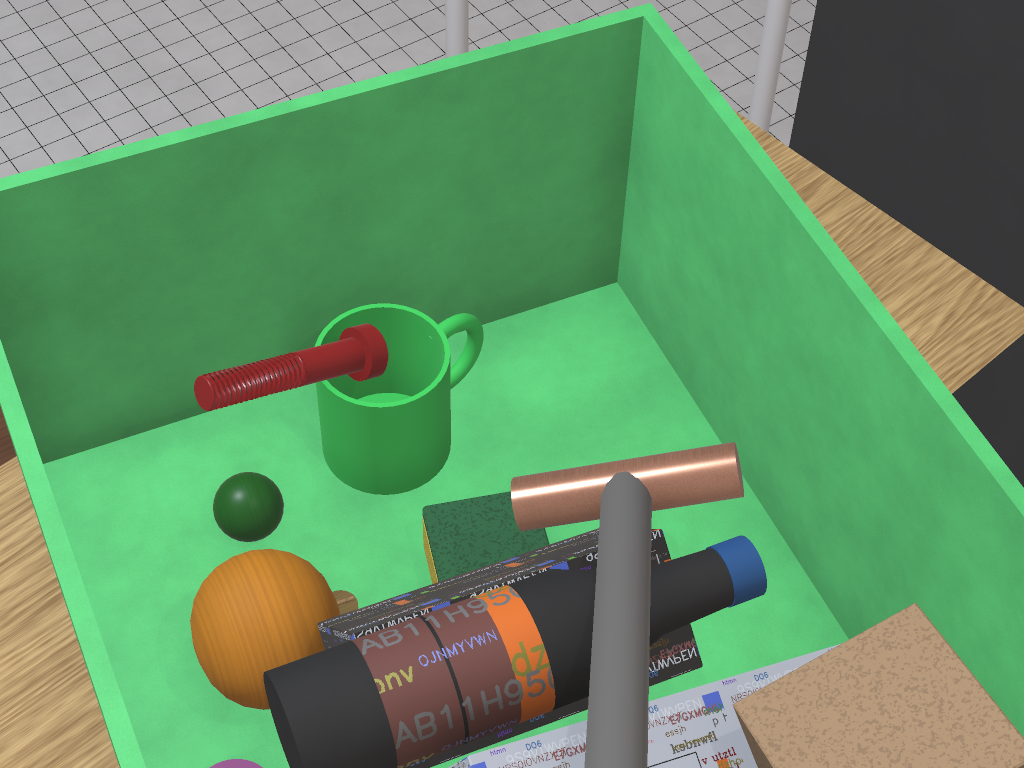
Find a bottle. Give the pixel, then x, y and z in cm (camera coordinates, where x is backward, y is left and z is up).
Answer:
[479, 662], at (-75.7, 1.4, -12.0)

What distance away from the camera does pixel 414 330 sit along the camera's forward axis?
1.02 meters

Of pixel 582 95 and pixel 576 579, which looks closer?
pixel 576 579

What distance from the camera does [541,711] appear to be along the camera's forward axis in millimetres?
778

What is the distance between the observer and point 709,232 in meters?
0.98

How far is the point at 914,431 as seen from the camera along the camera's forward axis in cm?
82.8

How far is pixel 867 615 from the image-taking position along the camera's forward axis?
36.96 inches

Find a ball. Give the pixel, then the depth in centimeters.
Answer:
[248,506], 97.5 centimeters

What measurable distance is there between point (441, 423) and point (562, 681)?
26.8 cm

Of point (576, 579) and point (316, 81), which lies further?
point (316, 81)

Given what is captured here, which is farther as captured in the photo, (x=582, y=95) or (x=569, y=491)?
(x=582, y=95)

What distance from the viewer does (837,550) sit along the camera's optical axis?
37.36 inches

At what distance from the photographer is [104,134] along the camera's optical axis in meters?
2.26

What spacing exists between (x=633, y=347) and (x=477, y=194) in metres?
0.15

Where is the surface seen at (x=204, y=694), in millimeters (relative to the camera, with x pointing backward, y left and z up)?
(-940, 165, -167)

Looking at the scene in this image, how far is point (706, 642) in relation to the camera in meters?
0.97

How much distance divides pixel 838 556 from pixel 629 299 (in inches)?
9.93

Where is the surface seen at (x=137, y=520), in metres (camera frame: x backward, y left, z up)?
(-1.011, 0.216, -0.079)

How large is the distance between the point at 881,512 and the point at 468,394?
0.29 metres
